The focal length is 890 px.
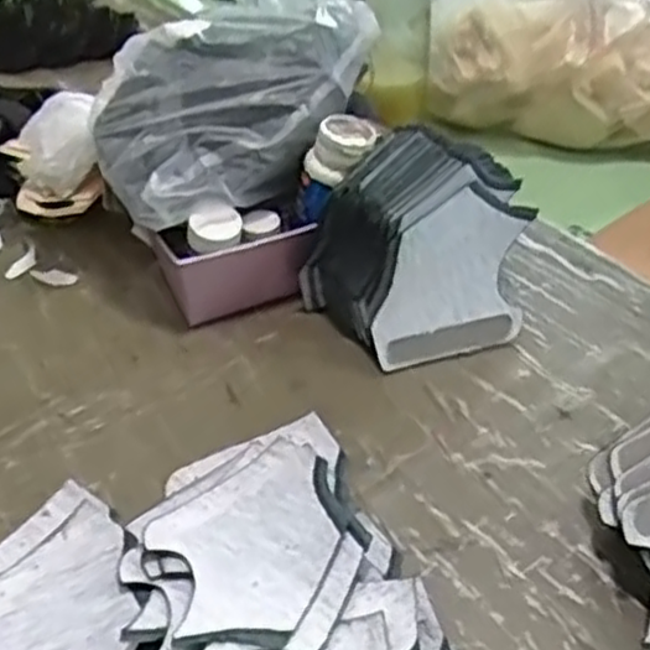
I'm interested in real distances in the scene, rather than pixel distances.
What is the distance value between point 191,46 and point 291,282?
177mm

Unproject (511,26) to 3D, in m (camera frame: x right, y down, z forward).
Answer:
(0.171, -0.273, 0.809)

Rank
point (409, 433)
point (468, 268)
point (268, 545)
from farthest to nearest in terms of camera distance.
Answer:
1. point (468, 268)
2. point (409, 433)
3. point (268, 545)

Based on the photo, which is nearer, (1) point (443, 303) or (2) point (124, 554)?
(2) point (124, 554)

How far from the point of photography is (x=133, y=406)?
0.57 m

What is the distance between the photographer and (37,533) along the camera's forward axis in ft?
1.63

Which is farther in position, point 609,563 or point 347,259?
point 347,259

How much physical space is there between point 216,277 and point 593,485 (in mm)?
286

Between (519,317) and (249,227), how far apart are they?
7.72 inches

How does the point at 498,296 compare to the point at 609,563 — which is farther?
the point at 498,296

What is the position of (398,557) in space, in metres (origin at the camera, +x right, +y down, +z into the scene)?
(0.038, 0.122, 0.472)

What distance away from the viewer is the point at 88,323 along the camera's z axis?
637mm

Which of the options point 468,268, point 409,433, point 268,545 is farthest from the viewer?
point 468,268

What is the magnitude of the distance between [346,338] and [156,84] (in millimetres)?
218

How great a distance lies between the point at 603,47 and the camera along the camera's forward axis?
2.581 ft

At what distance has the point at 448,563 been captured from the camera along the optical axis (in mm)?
480

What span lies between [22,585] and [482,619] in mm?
238

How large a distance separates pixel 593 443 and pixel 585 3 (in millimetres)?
451

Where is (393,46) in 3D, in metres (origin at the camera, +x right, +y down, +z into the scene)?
(0.062, -0.255, 0.808)

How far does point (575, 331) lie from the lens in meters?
0.61

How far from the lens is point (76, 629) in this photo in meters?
0.45

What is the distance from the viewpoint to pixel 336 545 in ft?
1.49

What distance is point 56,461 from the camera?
545 mm
